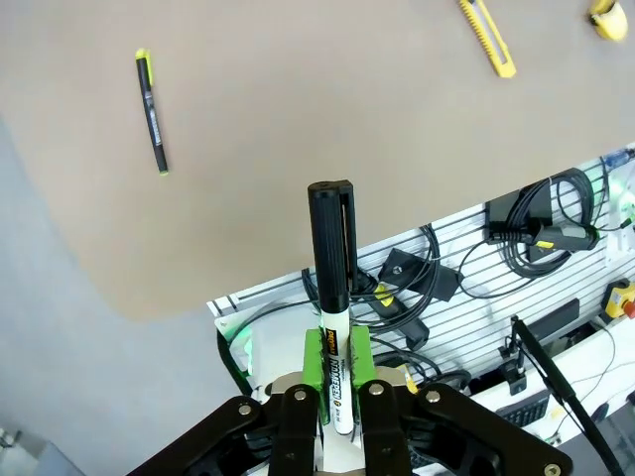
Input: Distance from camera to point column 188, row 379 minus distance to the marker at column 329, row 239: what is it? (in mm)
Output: 1594 millimeters
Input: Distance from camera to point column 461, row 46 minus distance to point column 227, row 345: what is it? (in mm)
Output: -308 millimeters
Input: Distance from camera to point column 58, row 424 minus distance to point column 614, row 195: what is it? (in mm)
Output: 1399 millimeters
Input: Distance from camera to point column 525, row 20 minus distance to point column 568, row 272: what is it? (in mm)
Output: -339 millimeters
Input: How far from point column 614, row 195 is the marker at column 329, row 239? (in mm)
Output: 751 millimeters
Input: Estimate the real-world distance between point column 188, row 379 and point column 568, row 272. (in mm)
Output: 1754 millimeters
